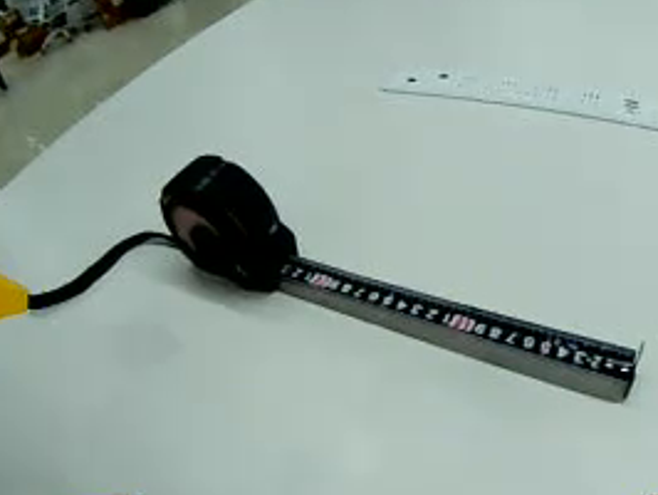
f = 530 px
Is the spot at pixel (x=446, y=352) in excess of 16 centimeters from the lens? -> yes
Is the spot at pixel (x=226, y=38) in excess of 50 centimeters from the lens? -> yes
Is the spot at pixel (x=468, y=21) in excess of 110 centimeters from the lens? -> no
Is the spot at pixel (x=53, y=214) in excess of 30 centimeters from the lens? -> yes
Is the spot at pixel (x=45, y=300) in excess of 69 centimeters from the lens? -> no
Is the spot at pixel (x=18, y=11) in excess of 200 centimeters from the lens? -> yes
